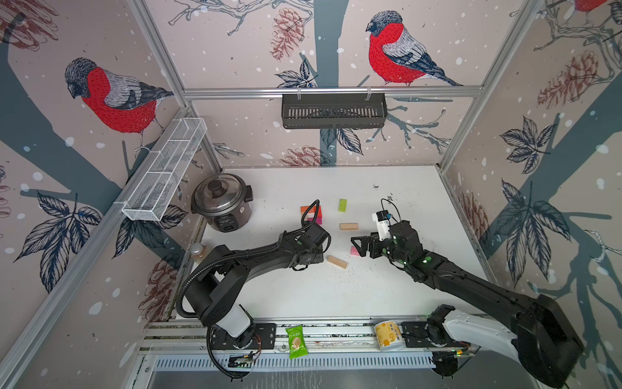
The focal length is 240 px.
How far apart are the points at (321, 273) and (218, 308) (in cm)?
49.9
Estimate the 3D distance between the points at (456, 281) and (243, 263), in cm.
47.5
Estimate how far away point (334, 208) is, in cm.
106.5
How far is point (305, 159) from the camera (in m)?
1.249
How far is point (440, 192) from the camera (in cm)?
115.0
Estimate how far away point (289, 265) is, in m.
0.617
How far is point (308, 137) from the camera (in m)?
1.148
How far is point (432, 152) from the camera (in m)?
1.220
